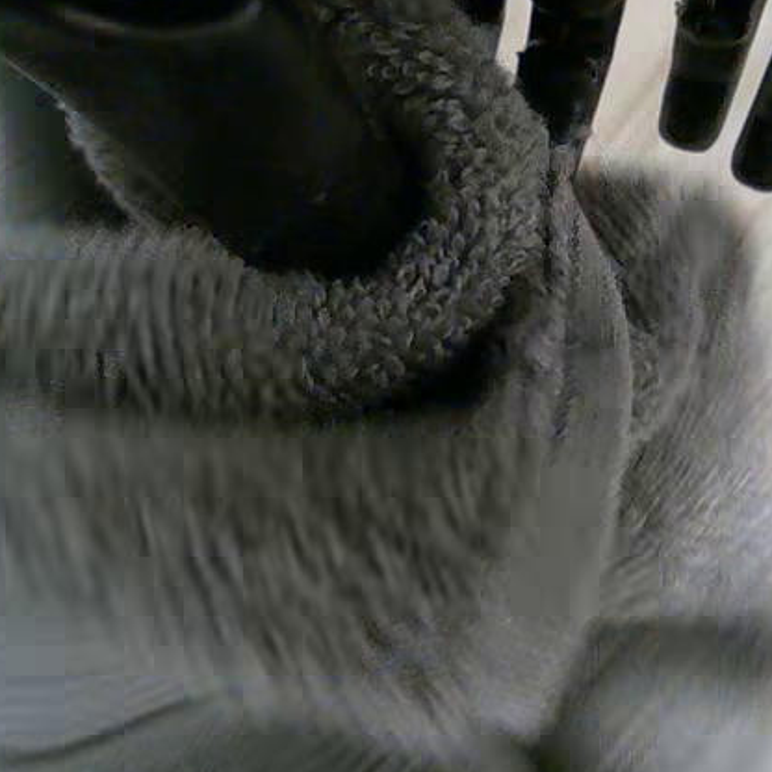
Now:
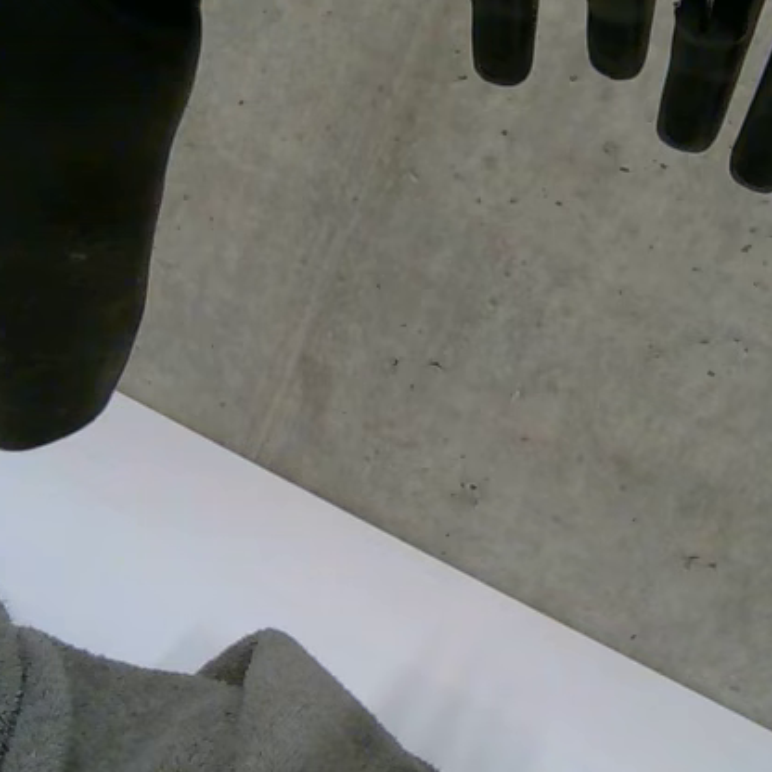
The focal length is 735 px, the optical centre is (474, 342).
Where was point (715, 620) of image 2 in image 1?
out of view
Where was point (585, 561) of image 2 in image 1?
out of view
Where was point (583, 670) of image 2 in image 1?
out of view
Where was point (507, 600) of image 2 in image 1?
out of view
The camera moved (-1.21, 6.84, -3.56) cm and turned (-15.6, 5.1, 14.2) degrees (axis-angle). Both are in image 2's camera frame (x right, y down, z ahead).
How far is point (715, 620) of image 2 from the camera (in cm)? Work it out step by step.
Same point in image 1: out of view, so can't triangulate
Depth by eye ~ 63.6 cm
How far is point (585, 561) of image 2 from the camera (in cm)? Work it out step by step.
Same point in image 1: out of view, so can't triangulate
Depth by eye ~ 65.6 cm
